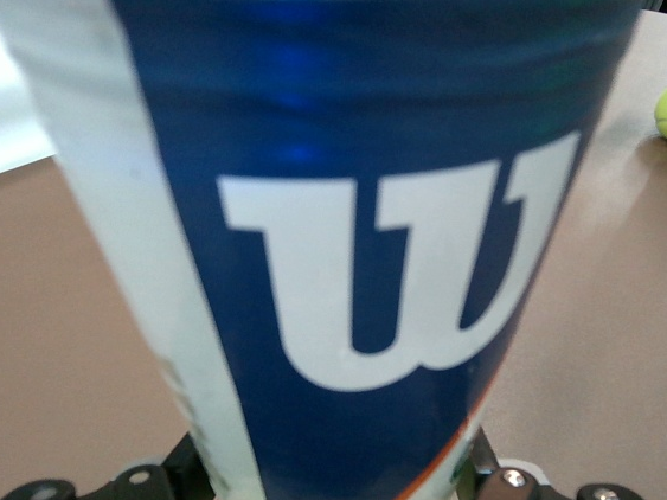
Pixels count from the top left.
Prompt: Identify whether the end effector should move up or down in the wrist image to point at the tennis ball can at (319, 170).
Response: up

Prompt: Report the depth value at the tennis ball can at (319, 170). I need it in m.
Response: about 0.055 m

